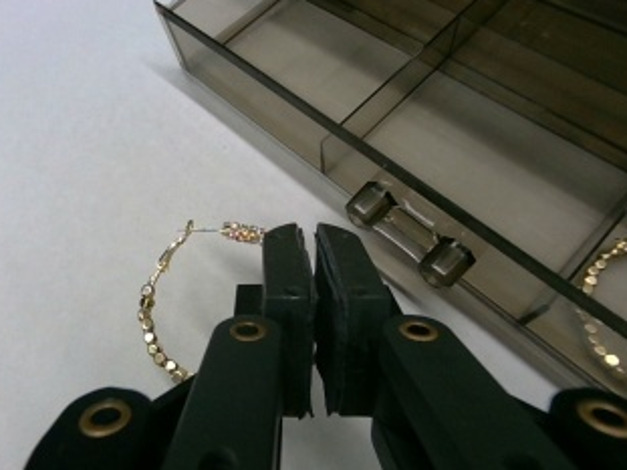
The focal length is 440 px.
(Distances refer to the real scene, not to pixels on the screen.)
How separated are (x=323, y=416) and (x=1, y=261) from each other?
116 mm

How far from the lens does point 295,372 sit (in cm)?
7.7

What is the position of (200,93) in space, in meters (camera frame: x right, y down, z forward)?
(-0.044, -0.054, 0.165)

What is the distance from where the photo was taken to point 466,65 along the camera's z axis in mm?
157

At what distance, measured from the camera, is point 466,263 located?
0.367ft

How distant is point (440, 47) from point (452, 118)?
0.024 metres

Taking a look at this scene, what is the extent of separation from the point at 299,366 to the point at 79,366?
0.260 ft

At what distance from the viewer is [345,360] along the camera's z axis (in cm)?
7.7

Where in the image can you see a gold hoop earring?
[148,315]

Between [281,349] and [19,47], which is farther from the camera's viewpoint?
[19,47]

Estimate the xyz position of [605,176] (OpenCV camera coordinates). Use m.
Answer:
(0.087, -0.018, 0.140)

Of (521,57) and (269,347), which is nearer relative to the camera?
(269,347)

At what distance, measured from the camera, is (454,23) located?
145 millimetres

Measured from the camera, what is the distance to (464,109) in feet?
0.504

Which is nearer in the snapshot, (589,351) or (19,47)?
(589,351)

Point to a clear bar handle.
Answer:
[408,237]

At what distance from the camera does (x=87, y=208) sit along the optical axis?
0.143 m

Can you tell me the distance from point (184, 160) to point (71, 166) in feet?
0.142

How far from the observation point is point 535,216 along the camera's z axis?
0.135 meters
